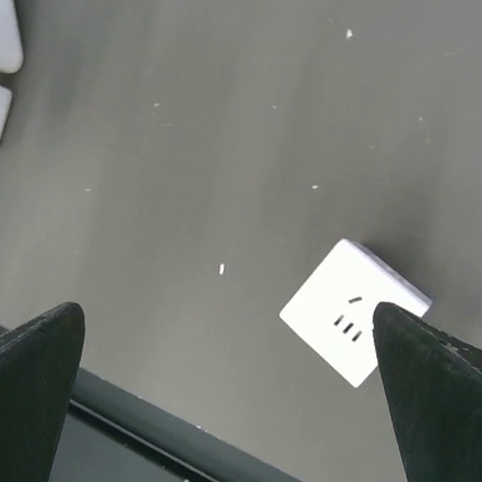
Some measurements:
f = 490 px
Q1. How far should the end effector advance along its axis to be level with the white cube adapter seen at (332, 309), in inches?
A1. 2.5 inches.

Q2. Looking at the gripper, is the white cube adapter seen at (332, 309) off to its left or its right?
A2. Right.

